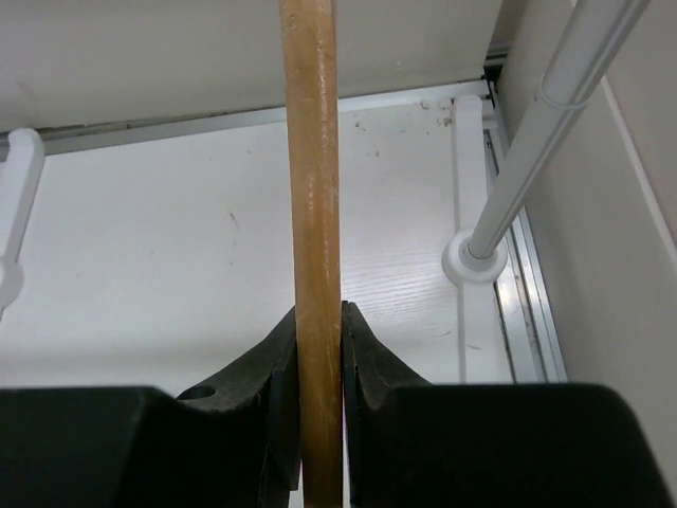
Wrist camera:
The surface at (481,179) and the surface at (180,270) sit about 0.33 m from each other.
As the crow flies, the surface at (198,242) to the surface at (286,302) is 0.12 m.
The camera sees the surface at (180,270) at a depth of 0.45 m.
